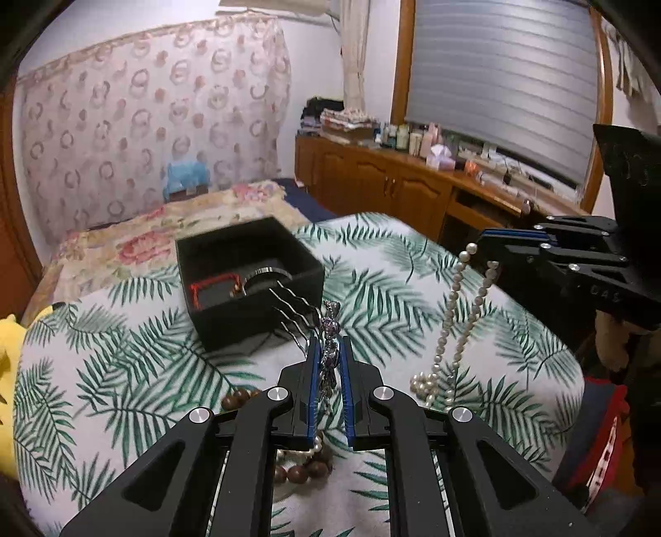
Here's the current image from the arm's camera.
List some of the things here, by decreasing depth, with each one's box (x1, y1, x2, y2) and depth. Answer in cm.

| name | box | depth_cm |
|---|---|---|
| wooden cabinet | [295, 137, 317, 192] | 195.8 |
| wooden cabinet | [313, 150, 360, 215] | 181.6 |
| blue tissue pack | [163, 162, 210, 201] | 158.1 |
| wooden cabinet | [355, 155, 395, 214] | 147.0 |
| wooden cabinet | [390, 168, 452, 241] | 125.3 |
| red bracelet | [190, 273, 242, 309] | 26.6 |
| black box | [176, 217, 324, 351] | 19.7 |
| brown bead bracelet | [221, 388, 333, 485] | 13.3 |

